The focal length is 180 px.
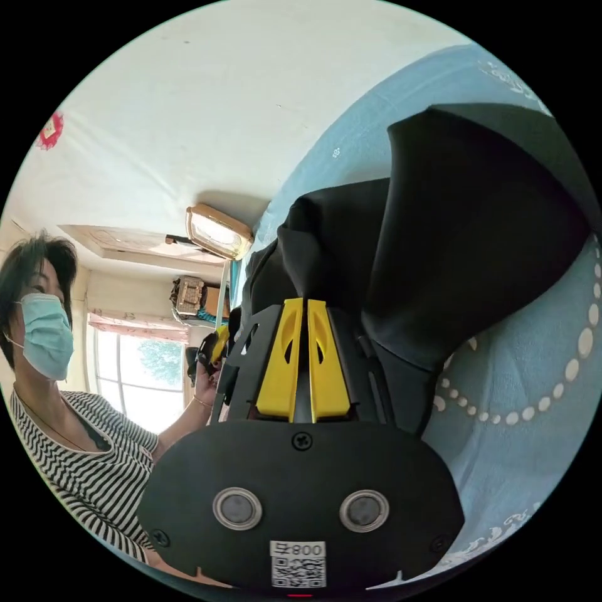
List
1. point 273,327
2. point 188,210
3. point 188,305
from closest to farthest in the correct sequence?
point 273,327
point 188,210
point 188,305

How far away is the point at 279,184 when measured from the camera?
471mm

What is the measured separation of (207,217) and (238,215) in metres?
0.129

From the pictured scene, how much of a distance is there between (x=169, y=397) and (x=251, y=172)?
315.5 cm

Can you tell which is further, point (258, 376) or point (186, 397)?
point (186, 397)

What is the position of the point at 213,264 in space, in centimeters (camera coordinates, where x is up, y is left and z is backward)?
(41.0, 91.1, -160.6)

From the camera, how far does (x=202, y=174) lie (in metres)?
0.403

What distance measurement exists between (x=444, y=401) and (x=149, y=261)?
81.54 inches

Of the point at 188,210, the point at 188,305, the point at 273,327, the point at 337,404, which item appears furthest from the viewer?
the point at 188,305

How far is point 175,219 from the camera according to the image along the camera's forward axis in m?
0.655

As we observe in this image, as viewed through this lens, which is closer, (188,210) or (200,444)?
(200,444)

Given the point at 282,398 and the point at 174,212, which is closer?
the point at 282,398

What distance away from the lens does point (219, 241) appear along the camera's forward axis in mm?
772

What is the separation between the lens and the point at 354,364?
2.98 inches

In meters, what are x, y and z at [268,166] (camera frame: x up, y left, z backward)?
(0.385, 0.103, -0.399)

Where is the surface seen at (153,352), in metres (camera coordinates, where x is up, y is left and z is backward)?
(-0.693, 2.238, -2.017)

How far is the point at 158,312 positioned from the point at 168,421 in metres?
1.799

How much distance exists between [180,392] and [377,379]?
10.357ft

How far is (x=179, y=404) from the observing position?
214.3 cm

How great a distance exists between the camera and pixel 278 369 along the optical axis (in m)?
0.074

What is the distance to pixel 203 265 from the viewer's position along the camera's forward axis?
1.592 metres

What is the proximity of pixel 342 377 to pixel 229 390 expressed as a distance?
4.8 cm

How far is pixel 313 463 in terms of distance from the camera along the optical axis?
1.50 inches
